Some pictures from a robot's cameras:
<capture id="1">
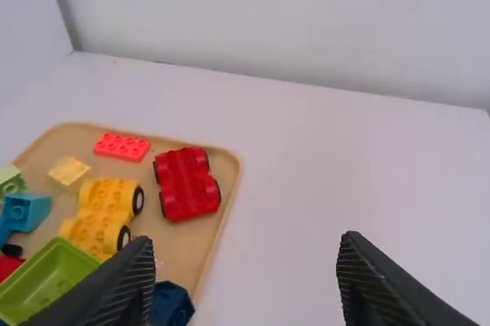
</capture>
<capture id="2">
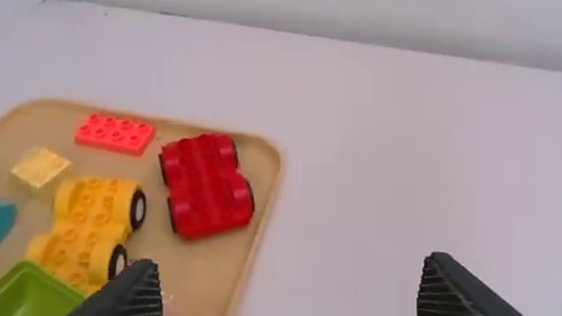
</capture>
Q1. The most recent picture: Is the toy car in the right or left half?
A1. left

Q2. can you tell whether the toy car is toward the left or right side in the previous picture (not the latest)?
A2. left

